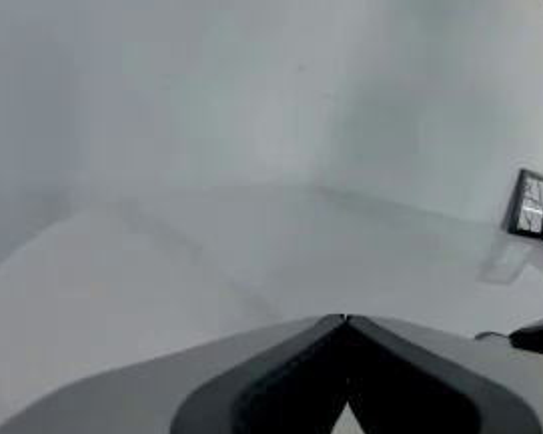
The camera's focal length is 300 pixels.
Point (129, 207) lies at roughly 0.35 metres from the camera.
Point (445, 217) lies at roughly 0.57 metres from the camera.
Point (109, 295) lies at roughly 0.22 metres from the camera.
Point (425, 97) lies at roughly 0.50 metres from the camera.
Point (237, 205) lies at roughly 0.43 metres from the camera.
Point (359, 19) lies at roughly 0.46 metres from the camera.
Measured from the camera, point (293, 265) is 0.32 metres away.
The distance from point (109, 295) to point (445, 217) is 0.60 metres.
